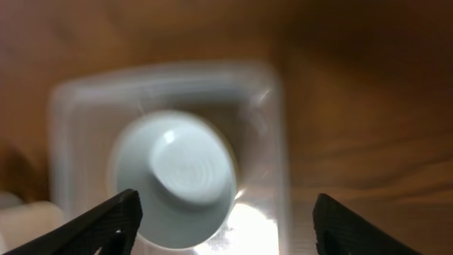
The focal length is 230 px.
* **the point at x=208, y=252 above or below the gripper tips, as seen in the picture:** below
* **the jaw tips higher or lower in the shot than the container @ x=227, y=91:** lower
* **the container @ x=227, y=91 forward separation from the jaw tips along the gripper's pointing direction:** 7.7 inches
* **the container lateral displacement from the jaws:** 0.1 inches to the right
